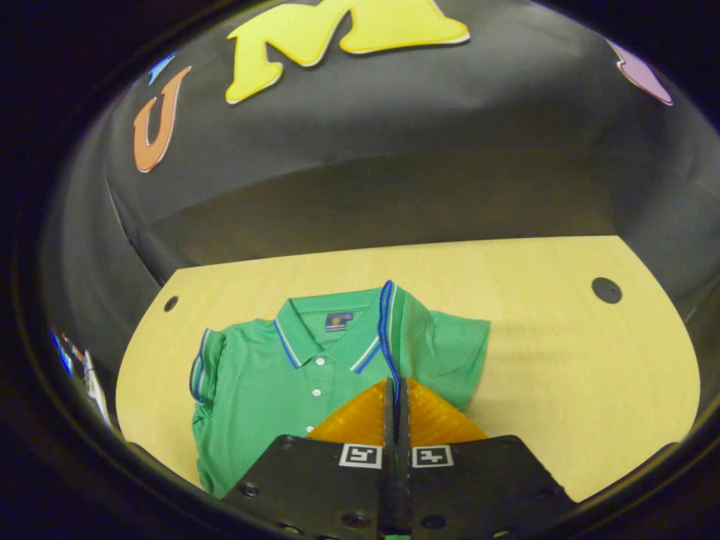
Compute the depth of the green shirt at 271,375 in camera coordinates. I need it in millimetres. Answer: The camera is 254 mm from the green shirt at 271,375.
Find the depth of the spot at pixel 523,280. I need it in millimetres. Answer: I'd estimate 270 mm.
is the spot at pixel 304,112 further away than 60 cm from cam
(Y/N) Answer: N.
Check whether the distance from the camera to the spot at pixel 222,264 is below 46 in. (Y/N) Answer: Y.
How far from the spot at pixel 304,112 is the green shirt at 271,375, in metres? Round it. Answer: It comes to 0.37 m.
